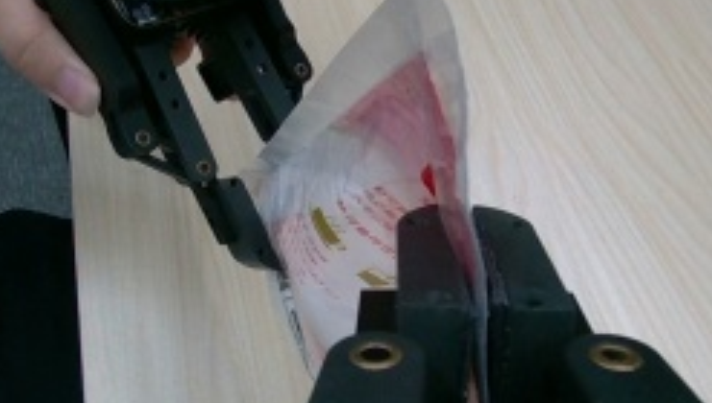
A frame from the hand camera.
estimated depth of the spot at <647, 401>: 6.1 cm
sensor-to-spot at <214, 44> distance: 24.3 cm
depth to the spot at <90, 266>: 35.2 cm
